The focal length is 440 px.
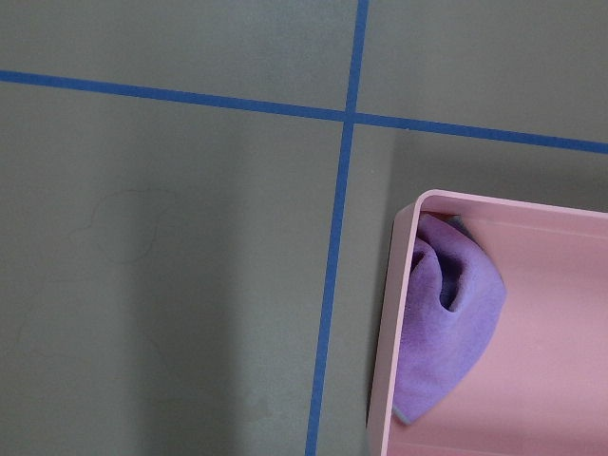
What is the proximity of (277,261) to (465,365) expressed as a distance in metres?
0.19

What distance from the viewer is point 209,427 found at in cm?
41.2

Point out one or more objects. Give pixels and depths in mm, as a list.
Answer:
- cloth (447, 313): 308 mm
- tray (541, 275): 420 mm

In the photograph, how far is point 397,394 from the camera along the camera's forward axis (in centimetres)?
38.5

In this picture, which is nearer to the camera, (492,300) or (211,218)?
(492,300)

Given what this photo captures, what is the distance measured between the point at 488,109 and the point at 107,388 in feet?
1.46

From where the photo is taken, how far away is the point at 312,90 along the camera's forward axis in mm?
415

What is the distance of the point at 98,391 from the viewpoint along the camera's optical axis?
0.41 m

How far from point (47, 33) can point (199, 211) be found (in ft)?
0.71

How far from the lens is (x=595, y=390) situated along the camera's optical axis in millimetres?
421

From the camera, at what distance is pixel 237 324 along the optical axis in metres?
0.41

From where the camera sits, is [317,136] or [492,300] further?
[317,136]

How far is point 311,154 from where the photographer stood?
415 millimetres

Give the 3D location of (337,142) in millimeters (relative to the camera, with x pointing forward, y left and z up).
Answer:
(416, -31, 80)

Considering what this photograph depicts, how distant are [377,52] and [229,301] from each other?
27.4cm

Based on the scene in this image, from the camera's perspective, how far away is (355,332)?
1.366ft

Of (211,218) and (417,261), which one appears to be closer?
(417,261)

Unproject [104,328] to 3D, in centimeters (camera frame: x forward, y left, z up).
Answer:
(40.9, 18.8, -9.5)
